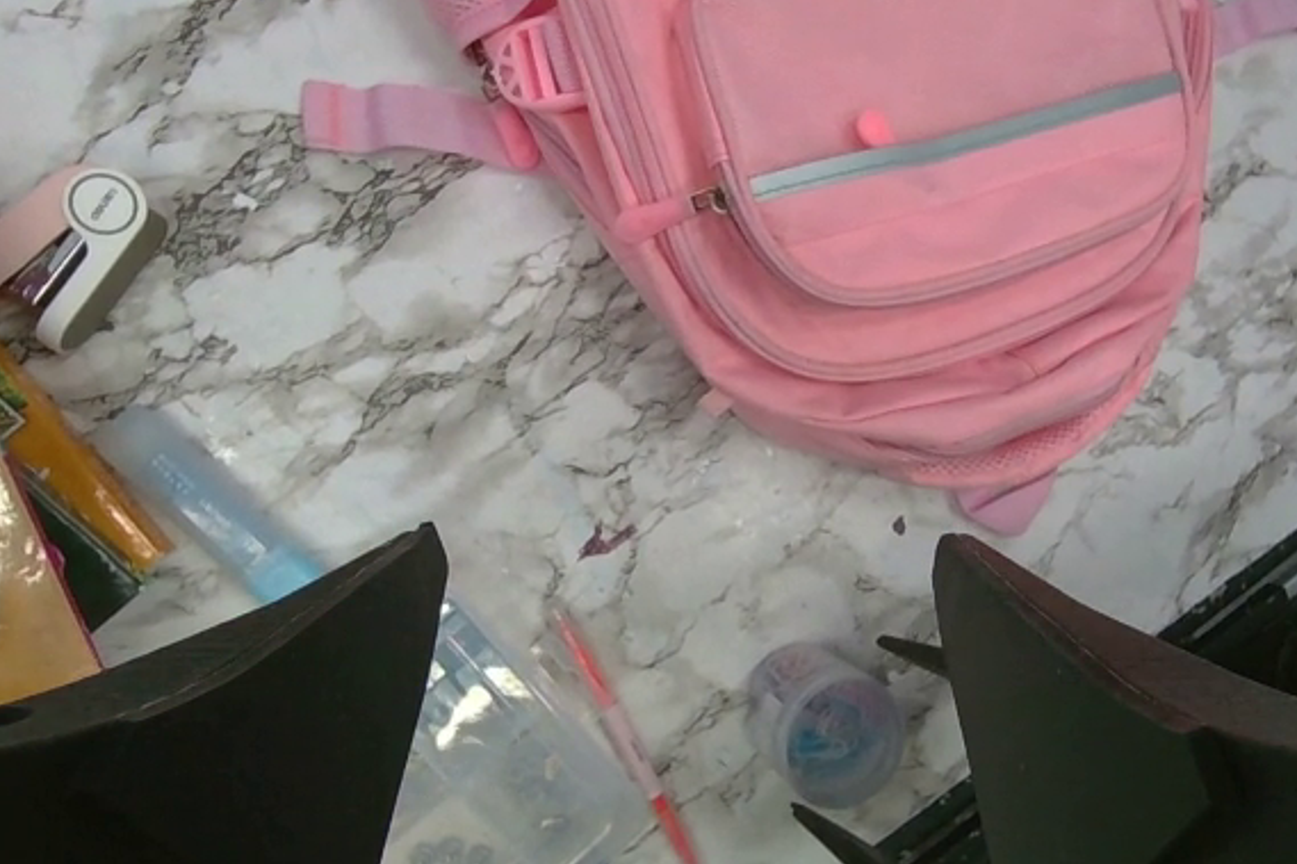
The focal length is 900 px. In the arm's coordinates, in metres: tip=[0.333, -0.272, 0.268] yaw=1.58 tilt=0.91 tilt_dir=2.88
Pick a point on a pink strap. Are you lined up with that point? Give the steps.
Pink strap: pixel (384, 117)
Where the gripper would land if lowered vertically: (522, 480)
Gap right in the image: about -0.057 m
Gap up in the image: about 0.146 m
Image right, in the arm's axes = (cos(yaw), sin(yaw)) = (cos(1.58), sin(1.58)) = (-0.009, 1.000)
Image up, in the arm's axes = (-sin(yaw), cos(yaw)) = (-1.000, -0.009)
Move = gap right * image right + gap up * image up = -0.057 * (-0.009, 1.000) + 0.146 * (-1.000, -0.009) = (-0.145, -0.058) m
Goal = tip + move = (0.333, -0.272) + (-0.145, -0.058) = (0.188, -0.330) m
Length of the move = sqrt((-0.145)^2 + (-0.058)^2) = 0.156 m
Lined up (within 0.02 m)? 0.156 >= 0.02, so no
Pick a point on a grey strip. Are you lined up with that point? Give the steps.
Grey strip: pixel (885, 158)
Where the gripper would land if lowered vertically: (522, 480)
Gap right in the image: about 0.129 m
Gap up in the image: about 0.127 m
Image right, in the arm's axes = (cos(yaw), sin(yaw)) = (cos(1.58), sin(1.58)) = (-0.009, 1.000)
Image up, in the arm's axes = (-sin(yaw), cos(yaw)) = (-1.000, -0.009)
Move = gap right * image right + gap up * image up = 0.129 * (-0.009, 1.000) + 0.127 * (-1.000, -0.009) = (-0.128, 0.128) m
Goal = tip + move = (0.333, -0.272) + (-0.128, 0.128) = (0.205, -0.144) m
Length of the move = sqrt((-0.128)^2 + 0.128^2) = 0.181 m
Lined up (within 0.02 m)? 0.181 >= 0.02, so no
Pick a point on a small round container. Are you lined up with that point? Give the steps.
Small round container: pixel (824, 721)
Where the gripper would land if lowered vertically: (522, 480)
Gap right in the image: about 0.121 m
Gap up in the image: about -0.103 m
Image right, in the arm's axes = (cos(yaw), sin(yaw)) = (cos(1.58), sin(1.58)) = (-0.009, 1.000)
Image up, in the arm's axes = (-sin(yaw), cos(yaw)) = (-1.000, -0.009)
Move = gap right * image right + gap up * image up = 0.121 * (-0.009, 1.000) + (-0.103) * (-1.000, -0.009) = (0.102, 0.122) m
Goal = tip + move = (0.333, -0.272) + (0.102, 0.122) = (0.435, -0.150) m
Length of the move = sqrt(0.102^2 + 0.122^2) = 0.159 m
Lined up (within 0.02 m)? 0.159 >= 0.02, so no
